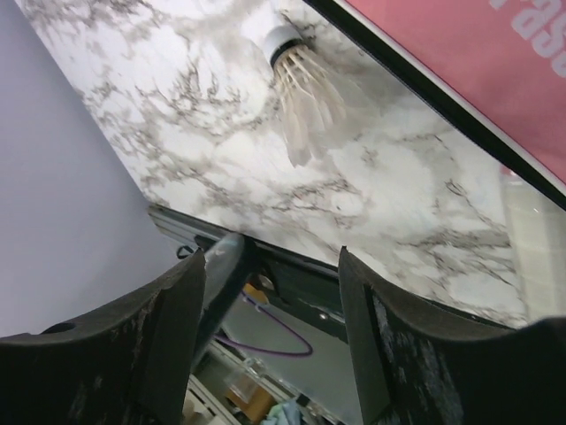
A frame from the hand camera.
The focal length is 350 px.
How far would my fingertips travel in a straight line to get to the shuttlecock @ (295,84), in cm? I'd put it at 11cm.
